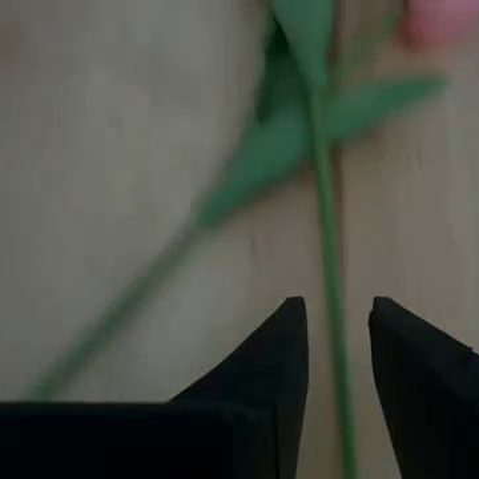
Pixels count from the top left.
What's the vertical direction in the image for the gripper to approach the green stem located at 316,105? up
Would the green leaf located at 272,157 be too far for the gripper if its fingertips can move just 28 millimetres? yep
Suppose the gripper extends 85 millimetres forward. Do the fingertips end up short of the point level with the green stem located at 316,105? nope
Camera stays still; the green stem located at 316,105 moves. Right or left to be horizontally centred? left
